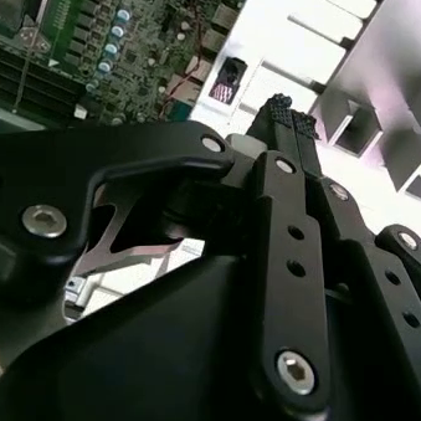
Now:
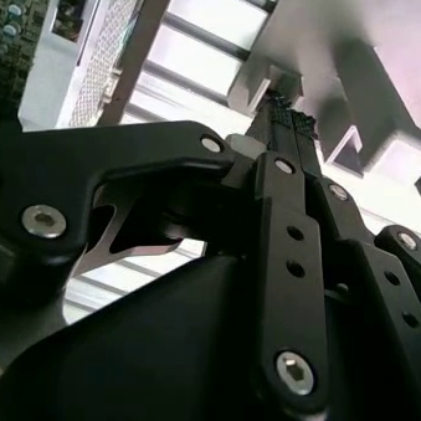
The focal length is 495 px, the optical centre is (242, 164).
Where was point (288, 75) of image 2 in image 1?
[363, 108]
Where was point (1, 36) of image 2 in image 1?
[93, 72]
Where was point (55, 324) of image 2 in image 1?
on the gripper
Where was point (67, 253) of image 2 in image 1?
on the gripper
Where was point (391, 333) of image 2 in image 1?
on the gripper
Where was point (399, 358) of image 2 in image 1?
on the gripper
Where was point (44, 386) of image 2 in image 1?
on the gripper
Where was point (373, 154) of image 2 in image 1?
out of view
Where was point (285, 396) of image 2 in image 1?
on the gripper
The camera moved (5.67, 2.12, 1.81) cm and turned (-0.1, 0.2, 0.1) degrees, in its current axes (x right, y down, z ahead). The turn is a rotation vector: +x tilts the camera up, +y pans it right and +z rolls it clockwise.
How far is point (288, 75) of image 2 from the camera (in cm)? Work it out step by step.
Same point in image 1: (363, 108)
Lens distortion: small
Corrected for the turn = (363, 108) rotated by (0.1, -0.2, -0.1) degrees = (361, 107)
Parallax in x = 361 - 288 = 73 px
Pixels from centre = 361 - 242 = 119 px
Depth = (focal length * move right - pixels from centre * move ahead) / parallax = (495 * 5.67 - 119 * 1.81) / 73 = (2806.65 - 215.39) / 73 = 2591.26 / 73 = 35.5 cm
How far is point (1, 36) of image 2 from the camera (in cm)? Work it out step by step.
Same point in image 1: (93, 72)
Lens distortion: small
Corrected for the turn = (93, 72) rotated by (0.1, -0.2, -0.1) degrees = (91, 71)
Parallax in x = 91 - 1 = 90 px
Pixels from centre = 91 - 242 = -151 px
Depth = (focal length * move right - pixels from centre * move ahead) / parallax = (495 * 5.67 - (-151) * 1.81) / 90 = (2806.65 - (-273.31)) / 90 = 3079.96 / 90 = 34.2 cm
